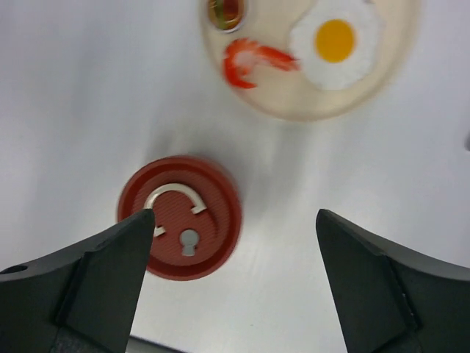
[request] How far is it, along the gripper's heading, from the fingertips to the fried egg?
[reply] 19.5 centimetres
[request] What's the sideways correction so the jaws line up with the fried egg?
[reply] Right by 9.5 centimetres
